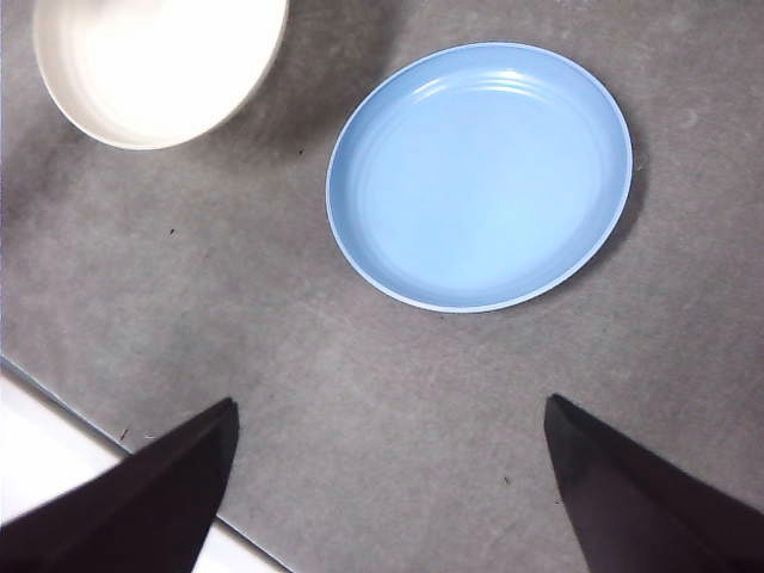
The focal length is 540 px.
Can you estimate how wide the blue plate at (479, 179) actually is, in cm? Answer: I'd say 19.4 centimeters.
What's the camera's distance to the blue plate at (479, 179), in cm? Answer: I'd say 37.0 centimeters.
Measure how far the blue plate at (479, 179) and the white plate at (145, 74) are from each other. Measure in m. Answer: Straight line: 0.274 meters.
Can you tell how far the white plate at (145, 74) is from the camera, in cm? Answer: Depth: 42.2 centimeters.
